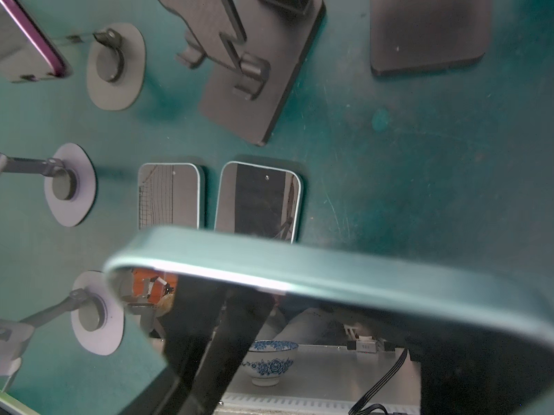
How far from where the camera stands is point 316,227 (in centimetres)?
17.7

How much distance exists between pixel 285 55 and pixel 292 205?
0.354 ft

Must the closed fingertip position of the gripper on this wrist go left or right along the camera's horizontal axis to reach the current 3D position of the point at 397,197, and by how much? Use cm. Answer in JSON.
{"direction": "right", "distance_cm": 7.1}

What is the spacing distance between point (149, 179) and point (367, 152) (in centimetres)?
20.2

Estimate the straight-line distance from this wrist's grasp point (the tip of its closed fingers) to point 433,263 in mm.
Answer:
104

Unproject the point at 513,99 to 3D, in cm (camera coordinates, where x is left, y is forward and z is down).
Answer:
(-14.3, 12.1, -6.1)

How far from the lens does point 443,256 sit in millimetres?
140

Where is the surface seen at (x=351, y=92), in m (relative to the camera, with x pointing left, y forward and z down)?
(-0.055, 0.162, -0.078)

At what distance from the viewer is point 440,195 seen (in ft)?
0.458

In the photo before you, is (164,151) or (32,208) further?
(32,208)

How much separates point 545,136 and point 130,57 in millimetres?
347

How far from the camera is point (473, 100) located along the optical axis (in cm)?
12.9

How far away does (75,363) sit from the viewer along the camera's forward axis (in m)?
0.303

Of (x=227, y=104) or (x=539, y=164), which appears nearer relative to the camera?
(x=539, y=164)

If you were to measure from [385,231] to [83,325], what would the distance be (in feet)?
1.060

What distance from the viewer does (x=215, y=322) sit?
0.141 ft

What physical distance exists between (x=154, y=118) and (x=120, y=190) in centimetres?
8.0

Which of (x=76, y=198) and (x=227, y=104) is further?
(x=76, y=198)

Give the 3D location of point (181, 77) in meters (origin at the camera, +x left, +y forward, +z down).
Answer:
(0.086, 0.228, -0.113)

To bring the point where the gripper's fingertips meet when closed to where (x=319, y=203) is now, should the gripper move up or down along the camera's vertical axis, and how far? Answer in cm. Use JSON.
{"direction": "up", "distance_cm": 5.1}

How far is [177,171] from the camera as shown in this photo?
0.735 ft

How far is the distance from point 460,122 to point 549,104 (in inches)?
1.81

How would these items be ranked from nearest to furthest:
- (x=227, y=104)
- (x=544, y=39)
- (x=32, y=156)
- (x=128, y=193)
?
(x=544, y=39) < (x=227, y=104) < (x=128, y=193) < (x=32, y=156)

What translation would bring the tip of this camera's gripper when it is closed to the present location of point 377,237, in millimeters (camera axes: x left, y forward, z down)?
(-59, 63, -28)

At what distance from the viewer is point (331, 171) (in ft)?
0.559

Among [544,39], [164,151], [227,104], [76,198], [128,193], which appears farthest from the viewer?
[76,198]

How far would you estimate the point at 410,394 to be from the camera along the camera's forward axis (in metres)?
0.067
